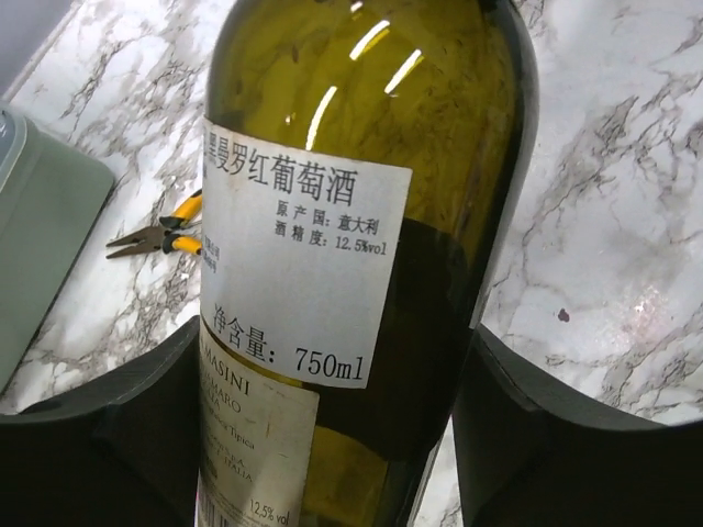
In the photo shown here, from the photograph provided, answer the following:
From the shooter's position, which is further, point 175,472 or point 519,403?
point 175,472

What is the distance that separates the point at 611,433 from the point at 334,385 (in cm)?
5.2

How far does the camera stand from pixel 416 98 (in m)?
0.073

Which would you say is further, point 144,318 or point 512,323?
point 144,318

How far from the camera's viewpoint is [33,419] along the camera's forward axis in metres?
0.057

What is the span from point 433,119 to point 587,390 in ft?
0.982

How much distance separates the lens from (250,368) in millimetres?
89

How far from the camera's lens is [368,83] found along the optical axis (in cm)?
7.3

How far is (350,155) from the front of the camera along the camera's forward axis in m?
0.074

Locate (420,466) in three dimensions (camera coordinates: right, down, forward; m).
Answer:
(0.016, 0.050, 0.108)

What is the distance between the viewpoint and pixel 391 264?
0.080 m

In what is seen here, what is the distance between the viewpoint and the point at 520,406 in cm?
7.4

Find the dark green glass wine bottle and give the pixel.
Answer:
(363, 132)

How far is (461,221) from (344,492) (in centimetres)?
6.8

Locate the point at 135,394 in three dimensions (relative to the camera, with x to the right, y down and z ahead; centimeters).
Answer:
(-4.1, 2.4, 8.0)

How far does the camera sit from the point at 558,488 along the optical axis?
0.063 m

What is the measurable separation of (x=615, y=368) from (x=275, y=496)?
0.947 ft
